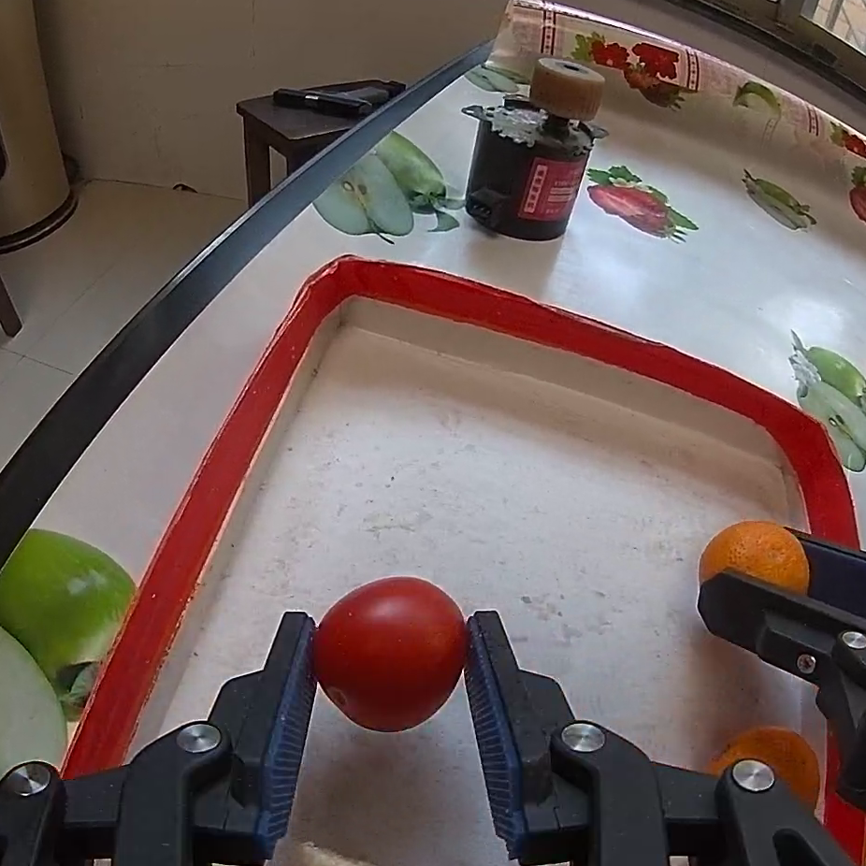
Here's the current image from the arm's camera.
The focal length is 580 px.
Is it true or false that the red tomato near (394, 641) lies on the side of the green fruit near (61, 594) opposite the right?
false
Of the green fruit near (61, 594) or the red tomato near (394, 641), which would a left-moving sweep hit last?
the green fruit
